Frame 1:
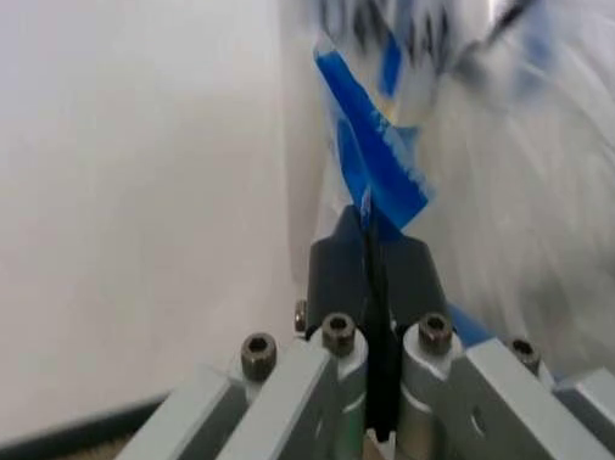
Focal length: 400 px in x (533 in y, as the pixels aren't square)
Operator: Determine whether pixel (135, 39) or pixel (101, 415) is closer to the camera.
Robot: Going with pixel (135, 39).
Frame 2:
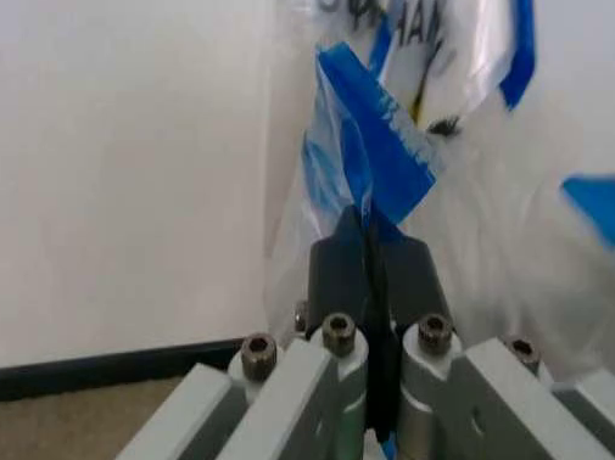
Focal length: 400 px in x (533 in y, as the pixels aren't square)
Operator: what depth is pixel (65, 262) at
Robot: Somewhere near 485 millimeters.
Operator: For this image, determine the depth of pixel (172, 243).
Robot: Depth: 500 millimeters.
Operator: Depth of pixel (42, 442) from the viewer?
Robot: 556 millimeters or so.
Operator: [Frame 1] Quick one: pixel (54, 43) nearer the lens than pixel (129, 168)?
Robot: Yes.
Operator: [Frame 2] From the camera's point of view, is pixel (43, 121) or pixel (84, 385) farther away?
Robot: Pixel (84, 385) sits farther back.
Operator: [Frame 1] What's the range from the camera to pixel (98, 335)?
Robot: Approximately 509 millimeters.
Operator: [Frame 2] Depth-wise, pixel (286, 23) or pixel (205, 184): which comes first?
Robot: Pixel (286, 23), I think.
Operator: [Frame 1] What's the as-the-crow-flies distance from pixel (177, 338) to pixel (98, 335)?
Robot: ~94 millimeters
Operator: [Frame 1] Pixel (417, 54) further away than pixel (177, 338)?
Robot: No.
